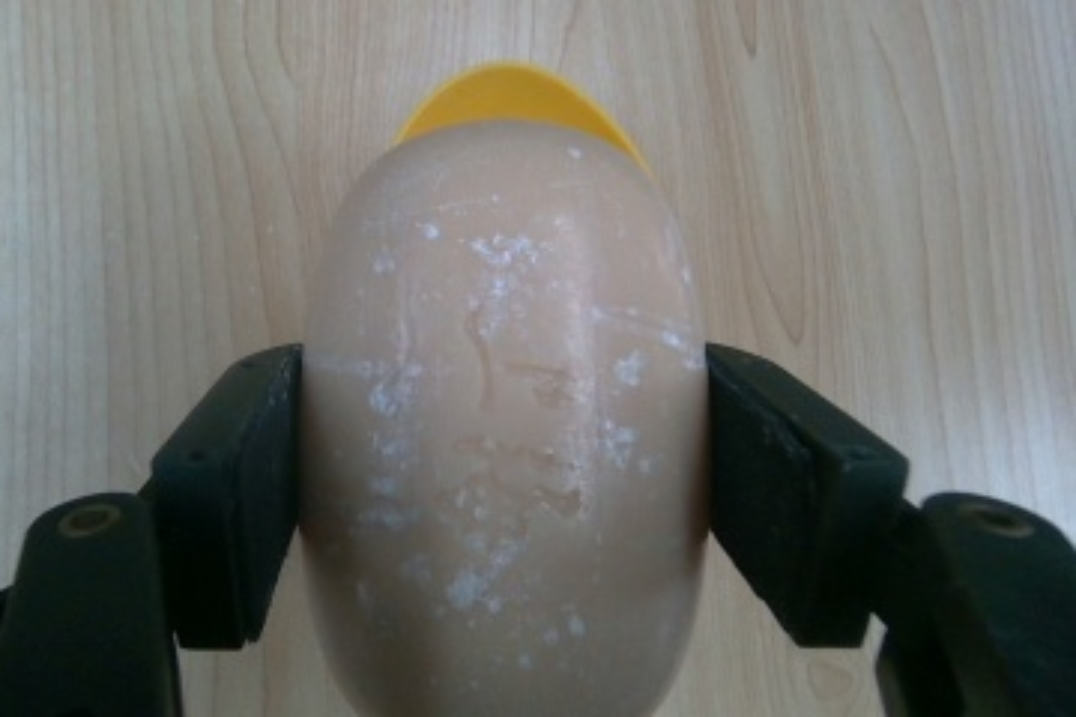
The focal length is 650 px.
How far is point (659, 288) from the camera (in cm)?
7.7
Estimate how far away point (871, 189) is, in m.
0.220
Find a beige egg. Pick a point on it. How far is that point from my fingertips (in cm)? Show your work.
Where the fingertips would meet: at (495, 395), depth ≈ 11.2 cm
Beige egg: at (503, 476), depth ≈ 6.9 cm
Ahead = object depth - fingertip depth = 6.9 - 11.2 = -4.3 cm
Right of the fingertips ≈ -0.2 cm
Down from the fingertips ≈ 0.6 cm
Total distance = sqrt(ahead^2 + right^2 + down^2) = sqrt((-4.3)^2 + (-0.2)^2 + 0.6^2) = 4.3 cm
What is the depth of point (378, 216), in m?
0.079
